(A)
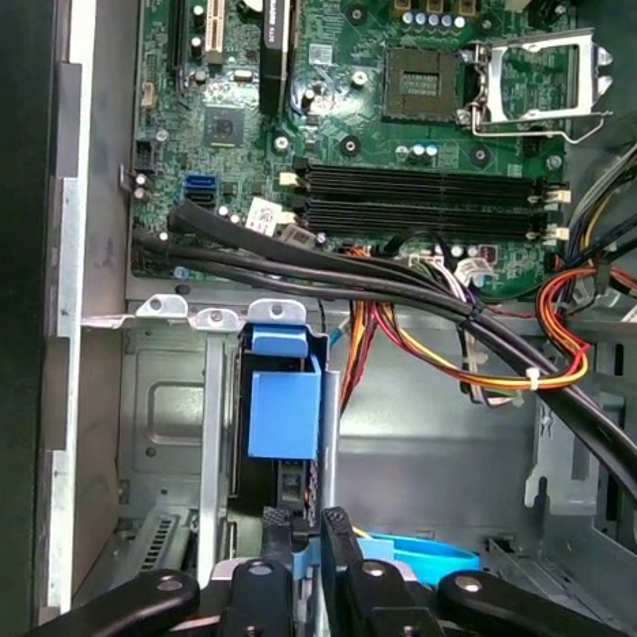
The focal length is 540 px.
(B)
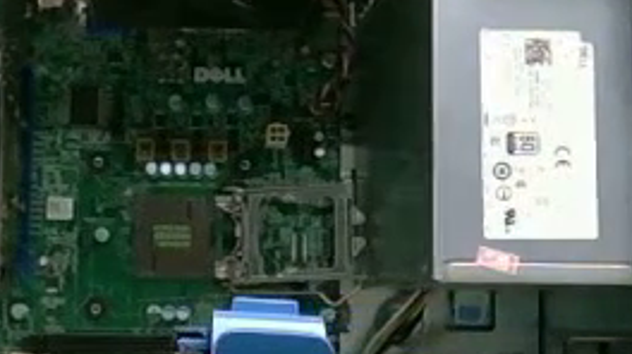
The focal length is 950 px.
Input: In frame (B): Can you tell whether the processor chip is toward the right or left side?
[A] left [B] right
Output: A
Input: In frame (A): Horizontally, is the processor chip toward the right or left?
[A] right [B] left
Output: A
